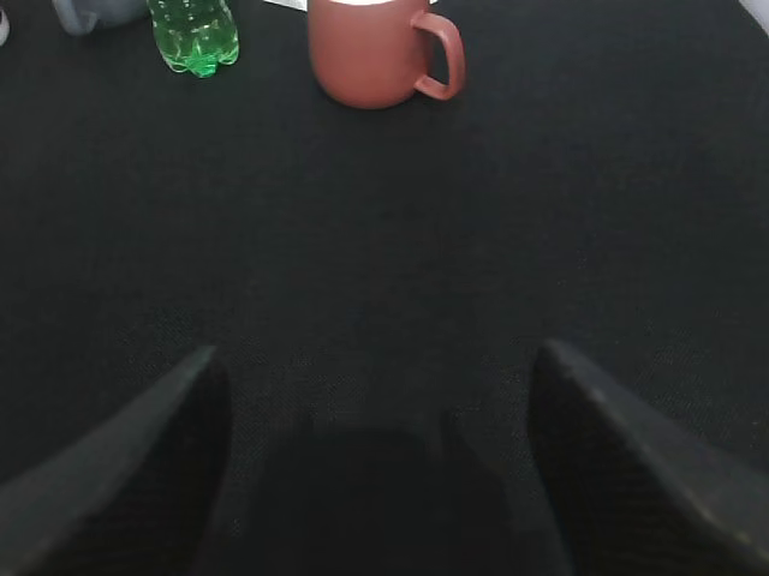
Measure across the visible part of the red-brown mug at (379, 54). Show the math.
True size ≈ 9.1 cm
Edge pixels: (309, 54), (464, 54)
Size in the image = 464 - 309 = 155 px
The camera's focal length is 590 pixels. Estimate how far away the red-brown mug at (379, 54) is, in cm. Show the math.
Depth = focal length · true size / size in the image = 590 · 9.1 / 155 = 34.6 cm
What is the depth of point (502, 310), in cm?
26.8
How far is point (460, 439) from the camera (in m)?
0.236
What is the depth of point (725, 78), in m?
0.348
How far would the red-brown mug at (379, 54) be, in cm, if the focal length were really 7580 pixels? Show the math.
Depth = focal length · true size / size in the image = 7580 · 9.1 / 155 = 445.0 cm
